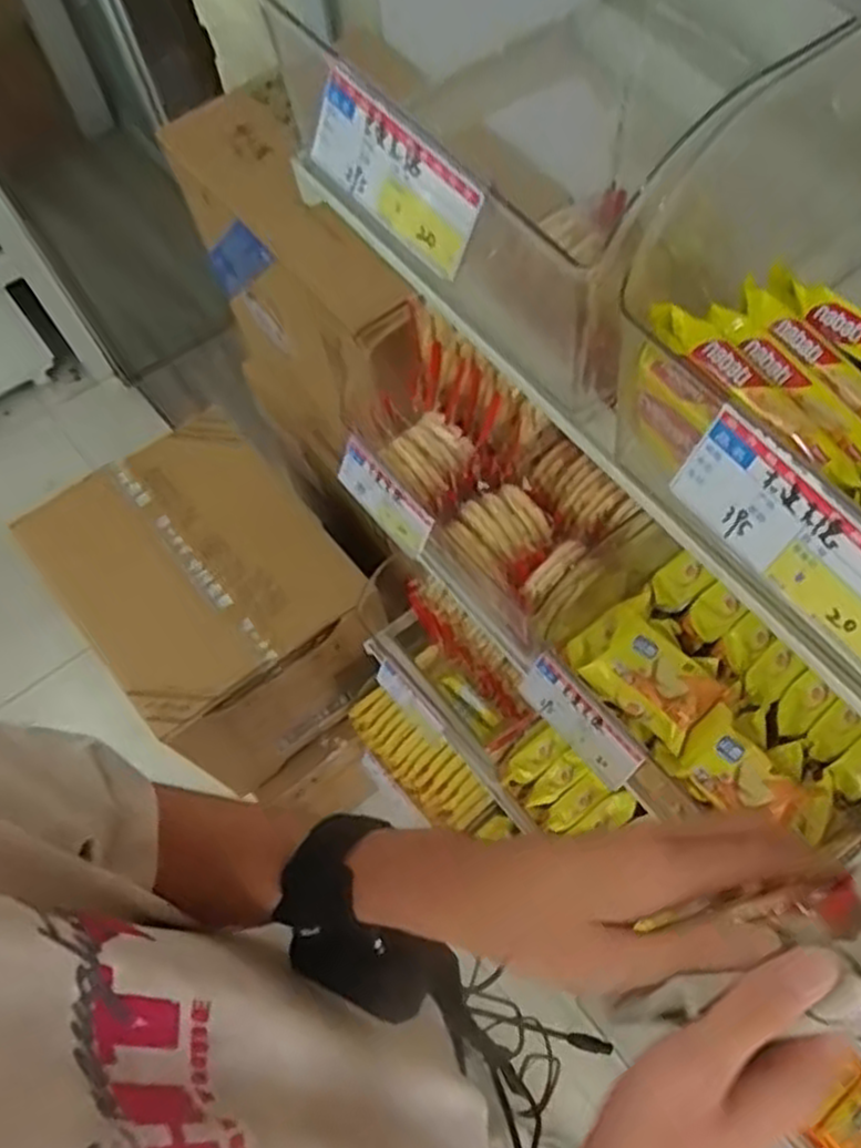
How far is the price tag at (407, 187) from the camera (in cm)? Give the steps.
Opposite edges: (319, 110), (469, 241)
Actual size ≈ 8.8 cm
Size in pixels = √((469 - 319)² + (241 - 110)²) = 199 px
Focal length ≈ 830 px
Depth = focal length · actual size / size in pixels = 830 · 8.8 / 199 = 36.7 cm
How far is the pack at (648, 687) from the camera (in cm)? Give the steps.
Opposite edges: (593, 624), (698, 724)
Actual size ≈ 10.5 cm
Size in pixels = √((698 - 593)² + (724 - 624)²) = 145 px
Depth = focal length · actual size / size in pixels = 830 · 10.5 / 145 = 60.1 cm
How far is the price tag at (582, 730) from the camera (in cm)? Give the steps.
Opposite edges: (528, 668), (633, 777)
Actual size ≈ 10.8 cm
Size in pixels = √((633 - 528)² + (777 - 668)²) = 151 px
Depth = focal length · actual size / size in pixels = 830 · 10.8 / 151 = 59.4 cm
